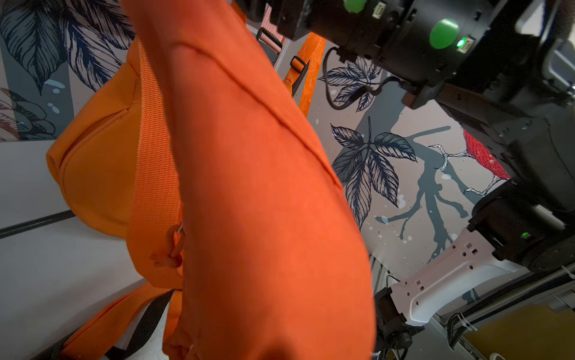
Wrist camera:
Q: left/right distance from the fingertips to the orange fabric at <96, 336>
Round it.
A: 24 cm left, more or less.
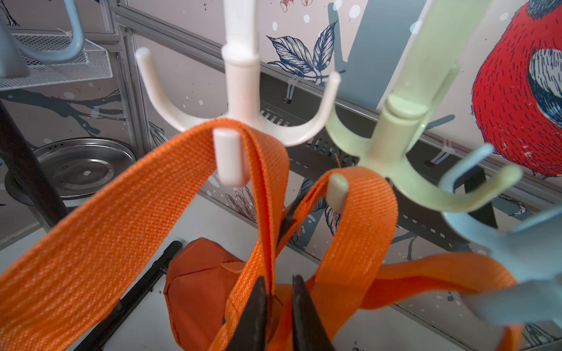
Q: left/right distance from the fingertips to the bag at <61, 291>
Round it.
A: 8 cm left, more or less.
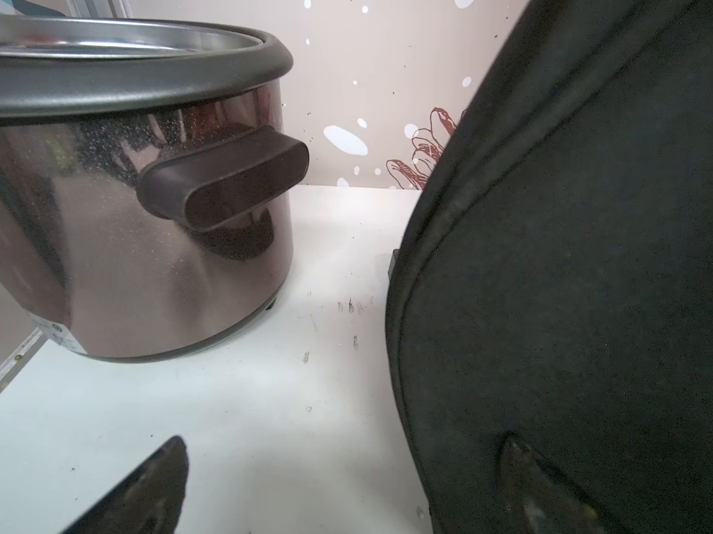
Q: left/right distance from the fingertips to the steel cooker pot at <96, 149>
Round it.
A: 10 cm left, more or less.
